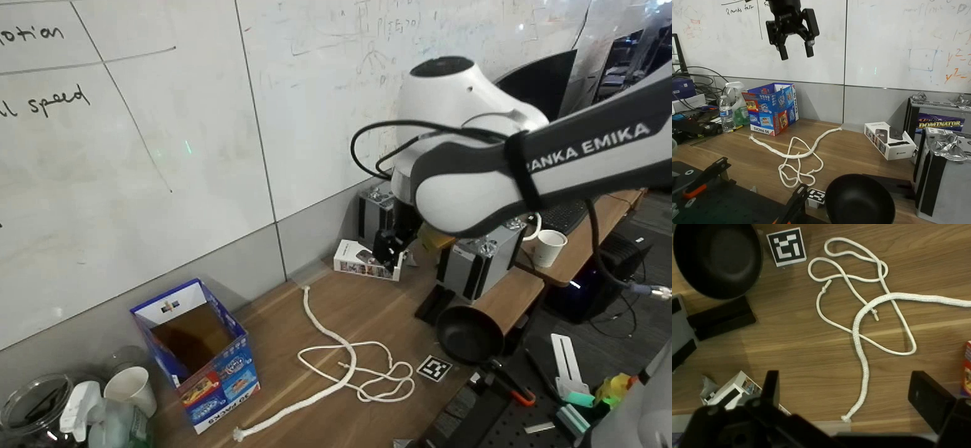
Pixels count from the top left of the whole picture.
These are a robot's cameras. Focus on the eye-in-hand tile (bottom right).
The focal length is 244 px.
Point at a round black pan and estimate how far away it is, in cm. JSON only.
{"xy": [718, 260], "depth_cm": 52.9}
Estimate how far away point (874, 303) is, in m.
0.526
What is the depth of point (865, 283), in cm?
51.6
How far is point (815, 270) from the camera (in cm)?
51.8
